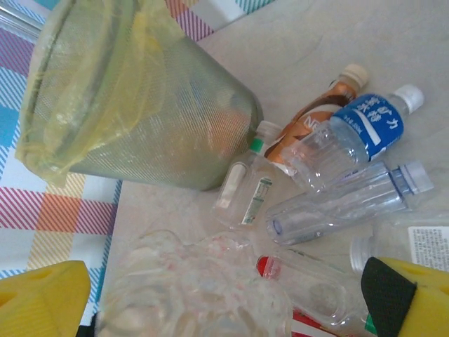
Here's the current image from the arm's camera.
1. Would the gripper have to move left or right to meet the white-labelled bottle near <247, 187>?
right
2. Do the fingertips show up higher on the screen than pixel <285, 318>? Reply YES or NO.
YES.
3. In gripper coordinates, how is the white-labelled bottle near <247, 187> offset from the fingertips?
Right 1.4 inches / down 5.4 inches / forward 11.6 inches.
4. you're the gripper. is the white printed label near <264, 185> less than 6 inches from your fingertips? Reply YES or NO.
NO.
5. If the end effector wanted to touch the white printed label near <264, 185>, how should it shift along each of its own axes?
Right 2.3 inches / down 4.9 inches / forward 11.0 inches.
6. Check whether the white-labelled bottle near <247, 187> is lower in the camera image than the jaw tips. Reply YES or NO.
NO.
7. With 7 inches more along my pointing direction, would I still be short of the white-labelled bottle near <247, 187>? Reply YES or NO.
YES.
